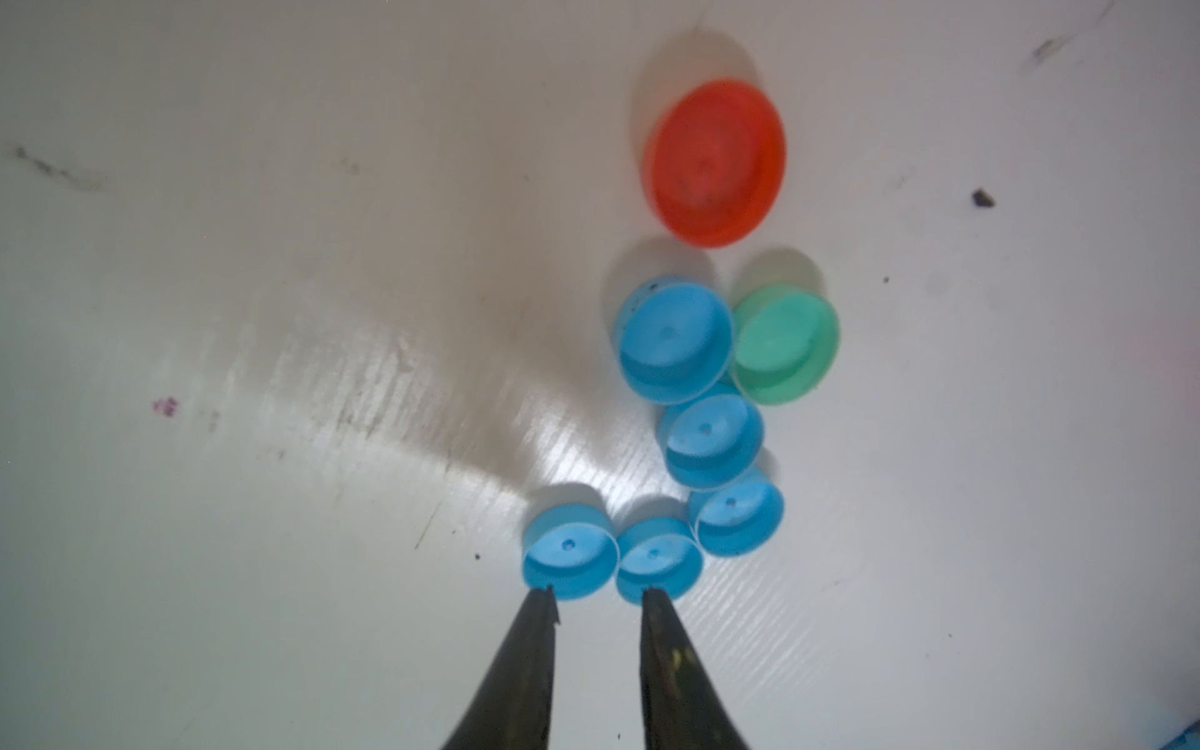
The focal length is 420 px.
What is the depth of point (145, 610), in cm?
10.2
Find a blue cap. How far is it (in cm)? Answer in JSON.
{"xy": [672, 332], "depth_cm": 9.4}
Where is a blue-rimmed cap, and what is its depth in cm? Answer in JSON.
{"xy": [660, 553], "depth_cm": 12.3}
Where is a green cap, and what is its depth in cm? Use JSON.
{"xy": [785, 321], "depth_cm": 9.7}
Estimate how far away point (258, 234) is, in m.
0.075
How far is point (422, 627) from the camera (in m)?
0.121
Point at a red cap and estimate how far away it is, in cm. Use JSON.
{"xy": [714, 160], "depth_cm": 8.1}
